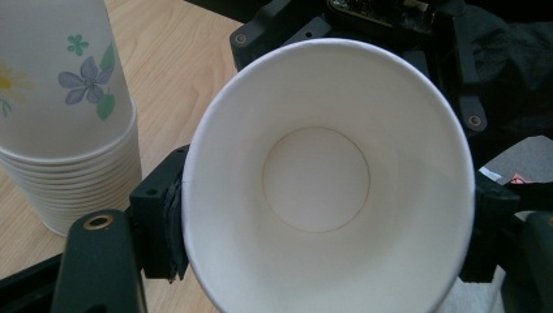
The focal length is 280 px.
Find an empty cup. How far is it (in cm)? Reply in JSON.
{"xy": [320, 189], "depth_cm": 10.2}
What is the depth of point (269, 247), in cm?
8.7
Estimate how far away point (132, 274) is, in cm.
4.7
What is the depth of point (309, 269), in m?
0.084
